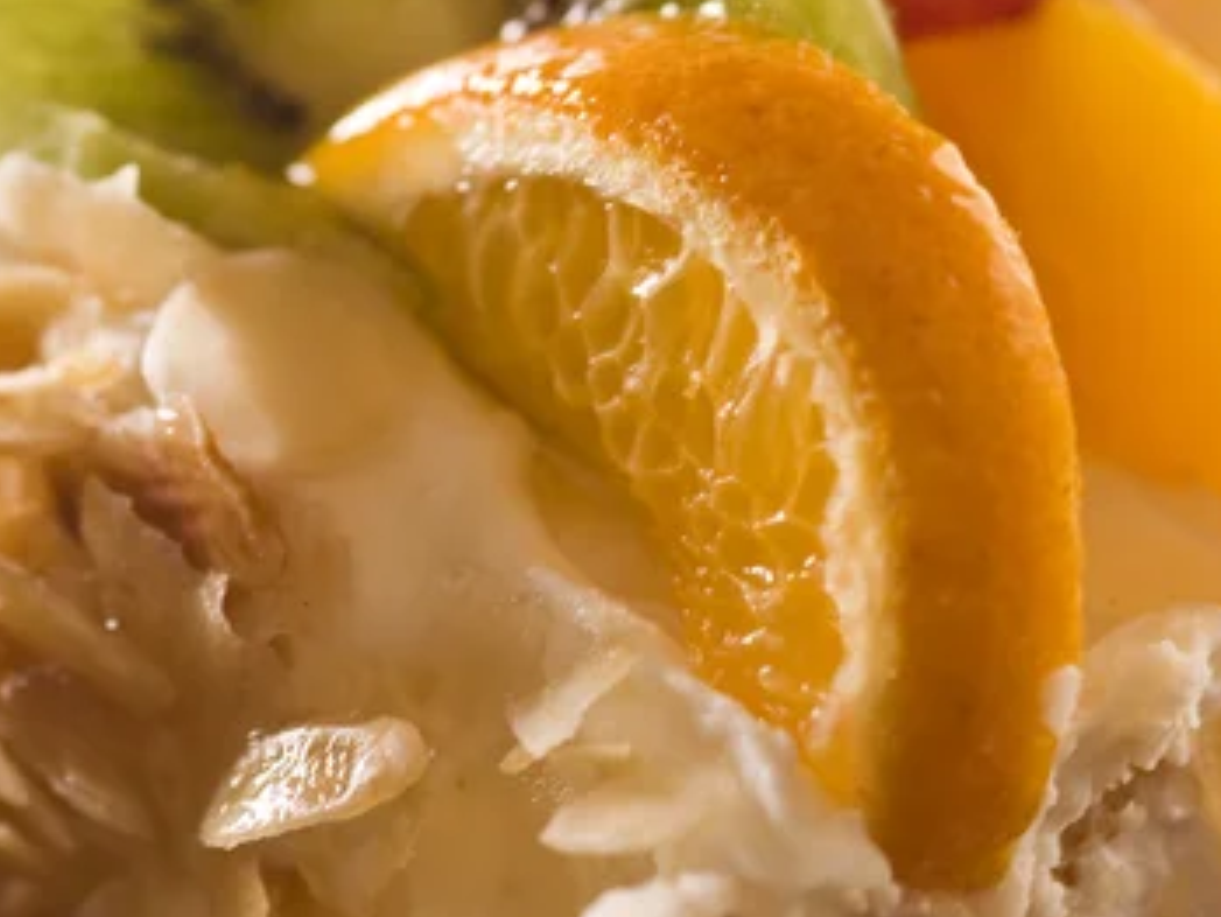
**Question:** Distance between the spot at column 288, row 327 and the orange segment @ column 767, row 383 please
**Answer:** 0.026 m

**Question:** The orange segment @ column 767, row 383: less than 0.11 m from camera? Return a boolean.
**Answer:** false

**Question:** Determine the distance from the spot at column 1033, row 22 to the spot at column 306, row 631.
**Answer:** 0.049 m

